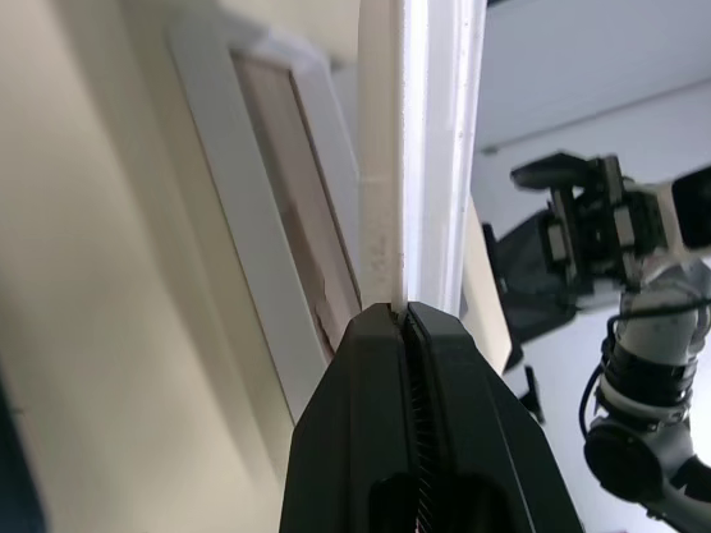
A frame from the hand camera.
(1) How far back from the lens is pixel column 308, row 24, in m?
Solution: ~0.296 m.
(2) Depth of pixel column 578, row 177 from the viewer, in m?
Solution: ~0.269 m.
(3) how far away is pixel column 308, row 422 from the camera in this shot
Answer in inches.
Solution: ~2.6 in.
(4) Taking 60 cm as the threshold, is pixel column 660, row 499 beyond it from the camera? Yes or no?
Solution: No.
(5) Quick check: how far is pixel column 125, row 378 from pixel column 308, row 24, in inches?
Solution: ~9.4 in.
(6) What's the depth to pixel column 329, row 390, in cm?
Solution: ~7.1 cm.
